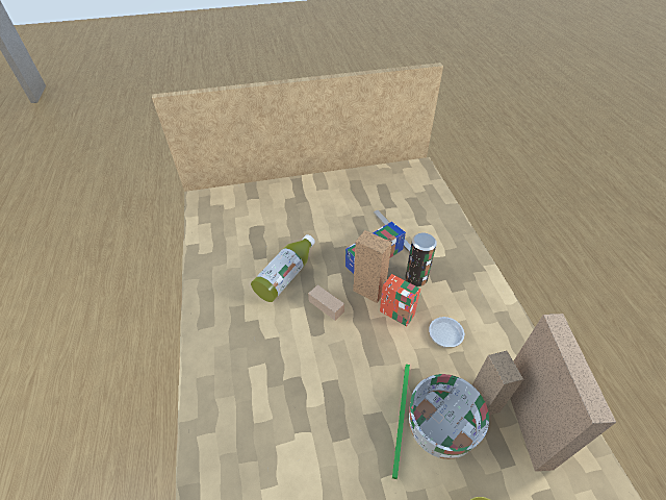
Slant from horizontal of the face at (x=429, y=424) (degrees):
0 deg
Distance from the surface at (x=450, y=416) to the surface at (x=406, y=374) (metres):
0.109 metres
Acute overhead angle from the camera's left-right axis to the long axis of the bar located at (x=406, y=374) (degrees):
77 deg
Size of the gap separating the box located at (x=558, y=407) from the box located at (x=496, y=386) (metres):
0.028 metres
